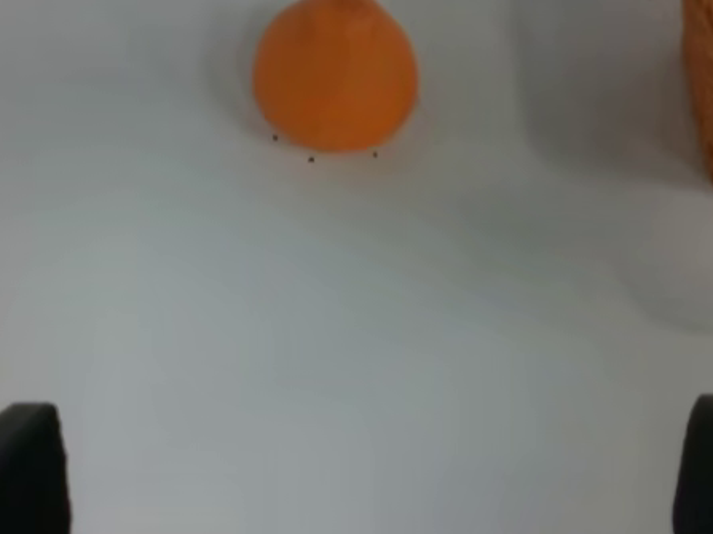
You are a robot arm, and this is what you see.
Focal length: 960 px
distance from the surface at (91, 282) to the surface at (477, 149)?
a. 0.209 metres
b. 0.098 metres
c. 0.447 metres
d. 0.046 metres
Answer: a. 0.209 metres
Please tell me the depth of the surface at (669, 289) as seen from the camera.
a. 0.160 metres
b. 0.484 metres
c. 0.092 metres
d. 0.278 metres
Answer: b. 0.484 metres
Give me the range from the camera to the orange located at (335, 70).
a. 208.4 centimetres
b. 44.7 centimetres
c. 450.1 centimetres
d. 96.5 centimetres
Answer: b. 44.7 centimetres
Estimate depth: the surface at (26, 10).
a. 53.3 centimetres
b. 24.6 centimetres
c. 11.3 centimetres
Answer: a. 53.3 centimetres
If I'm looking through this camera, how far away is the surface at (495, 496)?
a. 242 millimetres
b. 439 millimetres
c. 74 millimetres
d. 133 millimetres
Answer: b. 439 millimetres
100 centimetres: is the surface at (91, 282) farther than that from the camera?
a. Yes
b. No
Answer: b. No
